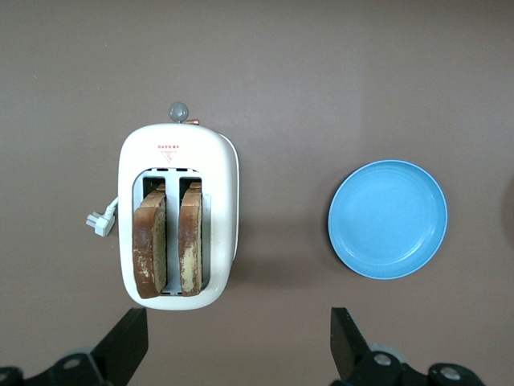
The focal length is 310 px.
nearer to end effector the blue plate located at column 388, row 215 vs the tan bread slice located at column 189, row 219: The tan bread slice.
